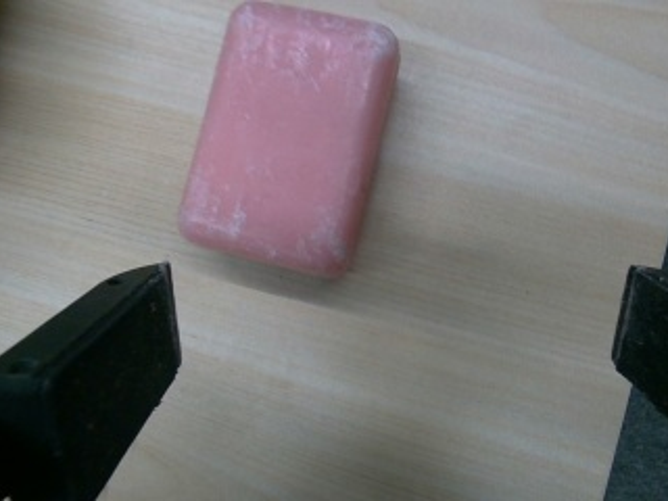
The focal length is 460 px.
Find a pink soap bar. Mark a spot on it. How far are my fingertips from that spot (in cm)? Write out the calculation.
Where the fingertips would meet: at (390, 276), depth ≈ 11.2 cm
Pink soap bar: at (291, 140), depth ≈ 13.1 cm
Ahead = object depth - fingertip depth = 13.1 - 11.2 = 1.9 cm
Right of the fingertips ≈ -2.7 cm
Down from the fingertips ≈ -3.8 cm
Straight-line distance = √(ahead² + right² + down²) = √(1.9² + (-2.7)² + (-3.8)²) = 5.0 cm
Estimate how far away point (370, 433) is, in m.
0.156
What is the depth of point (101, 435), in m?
0.067
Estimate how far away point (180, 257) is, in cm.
16.4
